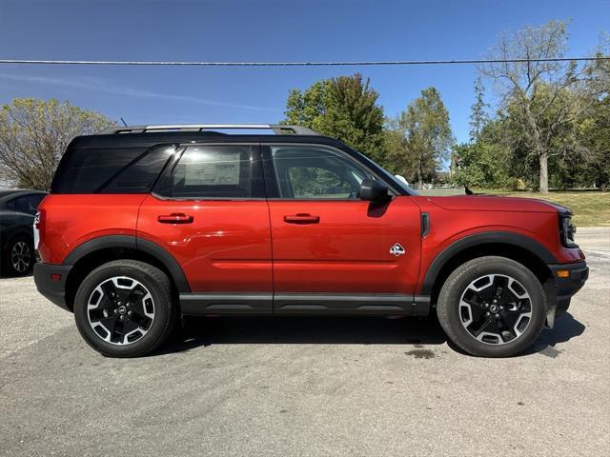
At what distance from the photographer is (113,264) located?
3926 mm

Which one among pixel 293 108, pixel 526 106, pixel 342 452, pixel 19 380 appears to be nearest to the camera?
pixel 342 452

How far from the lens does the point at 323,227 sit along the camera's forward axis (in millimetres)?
3738

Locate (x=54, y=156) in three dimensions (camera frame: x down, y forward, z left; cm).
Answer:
(-501, 3084, 1743)

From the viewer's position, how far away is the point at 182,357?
3.97 metres

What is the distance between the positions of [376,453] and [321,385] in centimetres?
92

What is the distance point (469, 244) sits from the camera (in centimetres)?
375

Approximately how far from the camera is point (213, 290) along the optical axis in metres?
3.89

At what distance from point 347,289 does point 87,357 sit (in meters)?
2.43

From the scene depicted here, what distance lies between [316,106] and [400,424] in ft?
168

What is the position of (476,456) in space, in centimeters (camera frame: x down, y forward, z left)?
(126, 245, -95)

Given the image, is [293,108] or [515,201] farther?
[293,108]

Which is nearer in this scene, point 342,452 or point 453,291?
point 342,452

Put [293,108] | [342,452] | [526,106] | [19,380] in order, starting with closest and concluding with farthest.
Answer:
[342,452] < [19,380] < [526,106] < [293,108]

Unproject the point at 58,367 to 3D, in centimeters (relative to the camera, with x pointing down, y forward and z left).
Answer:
(119, 379, 211)

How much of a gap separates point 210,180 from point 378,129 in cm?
3712

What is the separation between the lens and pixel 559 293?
3812 millimetres

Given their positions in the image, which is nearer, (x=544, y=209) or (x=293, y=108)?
(x=544, y=209)

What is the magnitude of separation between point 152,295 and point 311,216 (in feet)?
5.11

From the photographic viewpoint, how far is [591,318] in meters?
4.99

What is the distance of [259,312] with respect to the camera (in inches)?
154

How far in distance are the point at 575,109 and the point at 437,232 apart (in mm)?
33089

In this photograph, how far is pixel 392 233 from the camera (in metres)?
3.74
